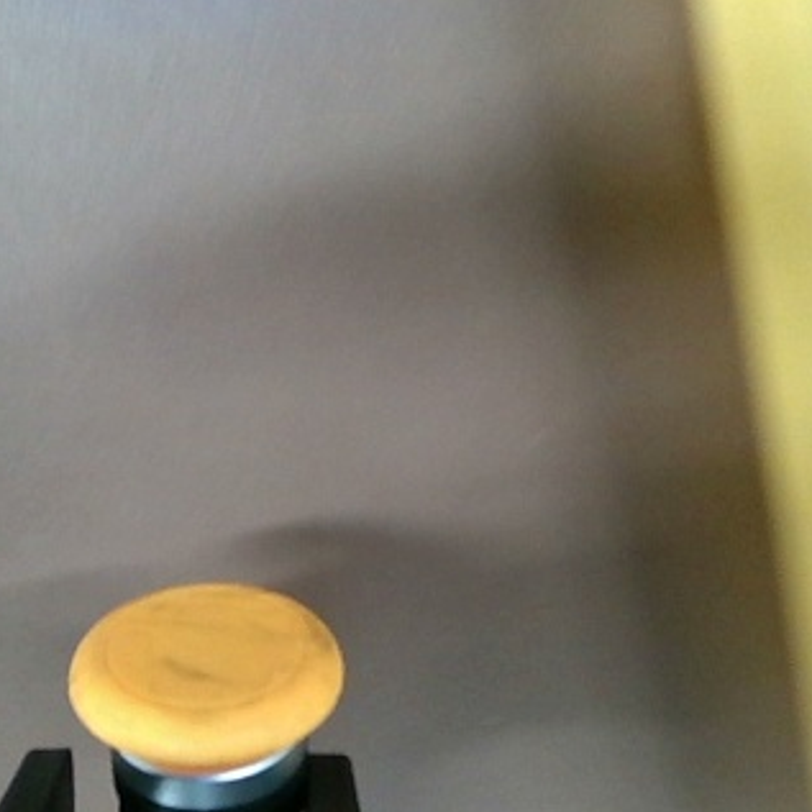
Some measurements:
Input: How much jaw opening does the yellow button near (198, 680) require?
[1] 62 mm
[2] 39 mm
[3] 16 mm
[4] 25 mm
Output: 2
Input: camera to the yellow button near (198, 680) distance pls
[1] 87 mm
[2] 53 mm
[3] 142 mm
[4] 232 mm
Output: 3
